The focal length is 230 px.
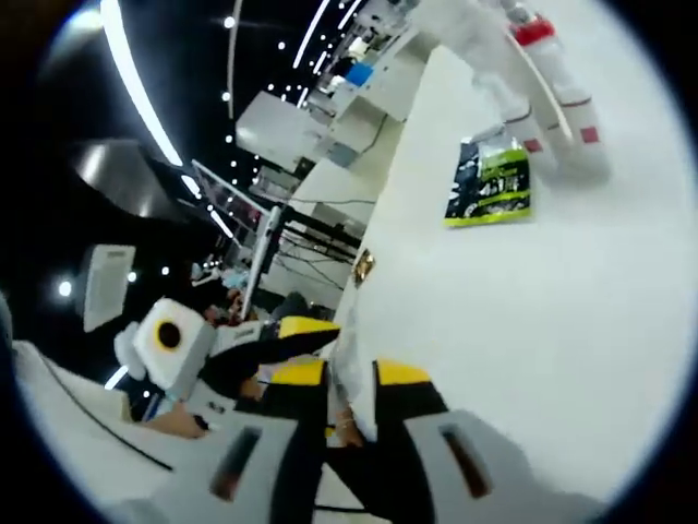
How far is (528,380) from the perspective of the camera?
113 millimetres

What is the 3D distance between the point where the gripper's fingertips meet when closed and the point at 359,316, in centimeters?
24.7

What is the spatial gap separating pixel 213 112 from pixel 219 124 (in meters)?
0.482

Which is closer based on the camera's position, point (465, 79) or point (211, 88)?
point (465, 79)

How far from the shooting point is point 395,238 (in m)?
0.367

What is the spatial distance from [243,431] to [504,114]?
0.747 ft

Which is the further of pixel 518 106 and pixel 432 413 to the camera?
pixel 518 106

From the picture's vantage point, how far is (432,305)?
0.795 feet

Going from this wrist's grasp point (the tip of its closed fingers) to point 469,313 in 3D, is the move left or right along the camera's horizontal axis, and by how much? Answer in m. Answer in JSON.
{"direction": "right", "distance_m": 0.102}

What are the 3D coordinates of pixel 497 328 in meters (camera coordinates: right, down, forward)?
(0.126, 0.059, 0.160)

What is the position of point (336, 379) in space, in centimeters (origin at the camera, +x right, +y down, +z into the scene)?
(-2.4, 20.2, 34.7)

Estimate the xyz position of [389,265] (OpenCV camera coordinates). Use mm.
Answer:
(61, 10, 351)

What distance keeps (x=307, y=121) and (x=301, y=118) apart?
0.465ft

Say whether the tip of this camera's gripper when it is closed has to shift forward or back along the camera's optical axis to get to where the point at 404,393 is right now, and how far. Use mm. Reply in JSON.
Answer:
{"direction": "back", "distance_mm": 50}

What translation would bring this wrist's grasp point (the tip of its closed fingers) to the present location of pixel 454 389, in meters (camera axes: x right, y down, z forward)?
(0.083, 0.064, 0.041)

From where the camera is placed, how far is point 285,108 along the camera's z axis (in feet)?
12.203

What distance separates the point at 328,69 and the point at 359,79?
2.800 meters

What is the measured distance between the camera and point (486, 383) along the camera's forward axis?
14.4cm

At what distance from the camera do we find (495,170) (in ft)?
0.692

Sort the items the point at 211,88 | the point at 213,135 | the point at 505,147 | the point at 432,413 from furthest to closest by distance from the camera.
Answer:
the point at 213,135
the point at 211,88
the point at 505,147
the point at 432,413

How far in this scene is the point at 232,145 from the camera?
13.867ft

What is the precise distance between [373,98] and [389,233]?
277.4 cm

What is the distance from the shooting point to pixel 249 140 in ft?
12.332

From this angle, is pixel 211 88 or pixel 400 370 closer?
pixel 400 370

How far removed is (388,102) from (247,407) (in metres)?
3.062

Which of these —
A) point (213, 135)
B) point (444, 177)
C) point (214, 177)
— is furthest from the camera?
point (213, 135)

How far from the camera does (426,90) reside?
1.610 feet
